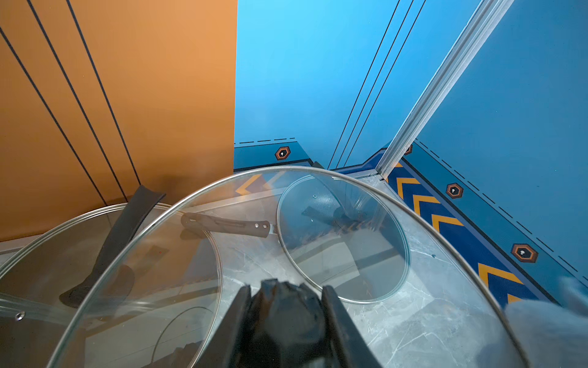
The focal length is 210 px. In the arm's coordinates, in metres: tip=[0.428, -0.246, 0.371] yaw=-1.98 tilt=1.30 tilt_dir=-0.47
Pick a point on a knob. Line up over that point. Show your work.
Knob: at (287, 306)
Going straight down, the gripper lands at: (287, 297)
Offset right in the picture ≈ -0.005 m
Offset up in the picture ≈ -0.009 m
Picture right, in the arm's axes = (cos(yaw), sin(yaw)) = (cos(-1.98), sin(-1.98)) = (-0.398, -0.917)
Picture up, in the arm's axes = (-sin(yaw), cos(yaw)) = (0.917, -0.398)
Move = offset right × picture right + offset up × picture up = -0.005 × (-0.398, -0.917) + (-0.009) × (0.917, -0.398) = (-0.006, 0.008) m
Goal = tip + move = (0.428, -0.246) + (-0.006, 0.008) = (0.422, -0.238) m
Length of the move = √((-0.006)² + 0.008²) = 0.010 m
Lined up before the move (within 0.02 m)? 0.010 < 0.02, so yes
